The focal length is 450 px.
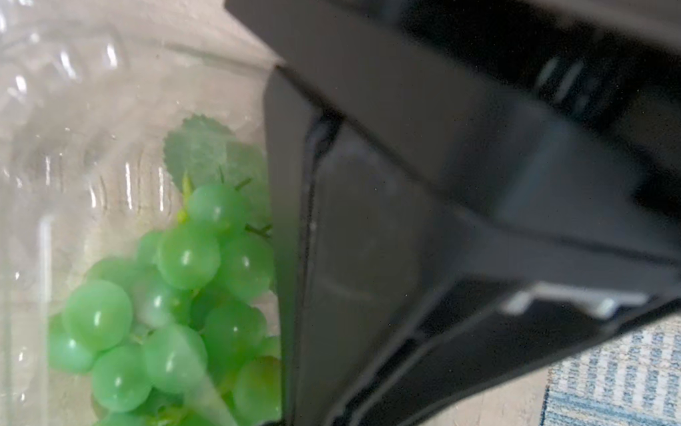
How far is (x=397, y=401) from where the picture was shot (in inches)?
3.70

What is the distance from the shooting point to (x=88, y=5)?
0.148 metres

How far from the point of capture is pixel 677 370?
16.04 inches

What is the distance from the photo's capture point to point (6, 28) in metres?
0.130

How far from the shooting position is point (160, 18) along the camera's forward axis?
0.549 feet

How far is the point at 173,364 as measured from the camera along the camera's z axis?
0.413ft

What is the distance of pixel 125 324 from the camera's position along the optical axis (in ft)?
0.418

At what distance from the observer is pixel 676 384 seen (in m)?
0.404

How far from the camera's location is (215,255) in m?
0.136
